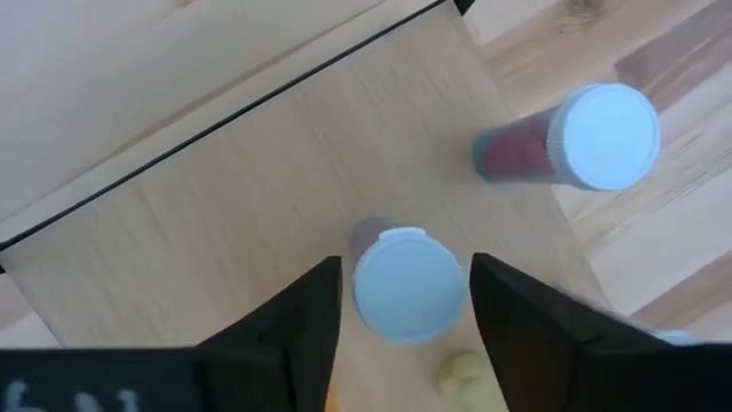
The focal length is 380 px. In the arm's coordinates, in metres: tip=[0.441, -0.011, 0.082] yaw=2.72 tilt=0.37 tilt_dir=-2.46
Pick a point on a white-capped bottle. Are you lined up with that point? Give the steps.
White-capped bottle: at (408, 284)
Going straight down, the gripper lands at: (406, 270)
Gap right in the picture ≈ -0.004 m
Gap up in the picture ≈ 0.000 m
Picture right, in the arm's axes = (cos(yaw), sin(yaw)) = (cos(2.72), sin(2.72)) = (-0.912, 0.409)
Picture up, in the arm's axes = (-sin(yaw), cos(yaw)) = (-0.409, -0.912)
Move = gap right × picture right + gap up × picture up = -0.004 × (-0.912, 0.409) + 0.000 × (-0.409, -0.912) = (0.004, -0.002) m
Target = tip + move = (0.441, -0.011) + (0.004, -0.002) = (0.445, -0.013) m
Distance to move = √(0.004² + (-0.002)²) = 0.004 m
Lined up (within 0.02 m)? 0.004 < 0.02, so yes
